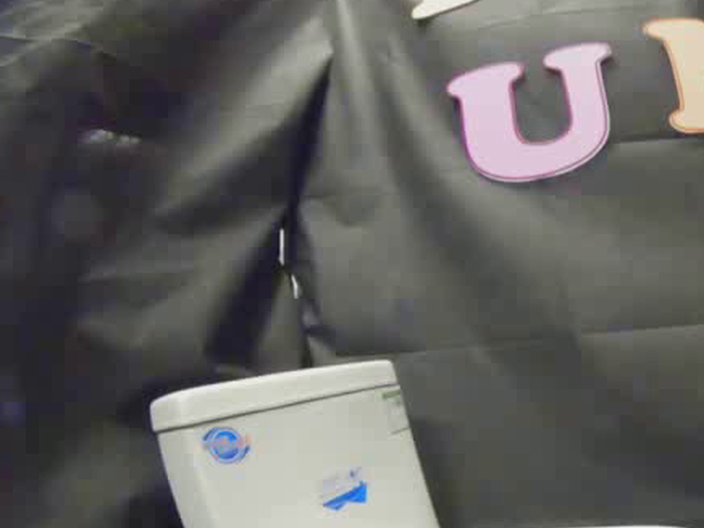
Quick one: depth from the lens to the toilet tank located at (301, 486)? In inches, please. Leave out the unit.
22.7
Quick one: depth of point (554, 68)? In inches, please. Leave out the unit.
33.8
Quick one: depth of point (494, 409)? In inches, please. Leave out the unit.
32.1
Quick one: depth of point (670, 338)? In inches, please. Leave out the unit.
26.6
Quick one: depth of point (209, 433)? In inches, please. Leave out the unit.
21.2
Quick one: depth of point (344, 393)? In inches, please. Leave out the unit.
26.5
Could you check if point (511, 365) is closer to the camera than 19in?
no
